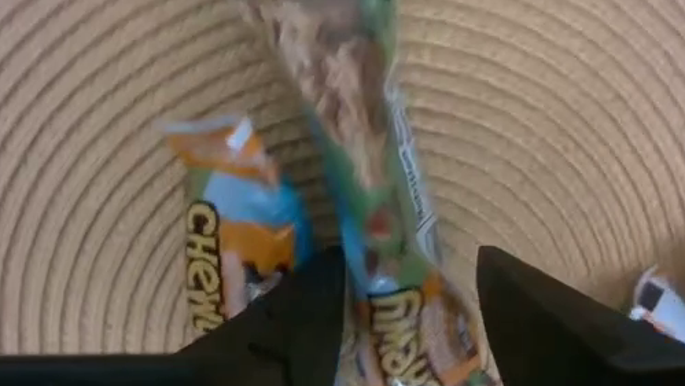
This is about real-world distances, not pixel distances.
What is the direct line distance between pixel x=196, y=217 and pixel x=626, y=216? Roughly 11.0 cm.
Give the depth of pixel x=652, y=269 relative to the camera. Roughly 12.0 cm.
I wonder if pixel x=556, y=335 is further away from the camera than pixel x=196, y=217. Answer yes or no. No.
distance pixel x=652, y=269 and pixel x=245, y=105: Roughly 11.9 cm.
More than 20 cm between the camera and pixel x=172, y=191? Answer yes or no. No.
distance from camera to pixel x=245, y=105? Roughly 10.5 cm.
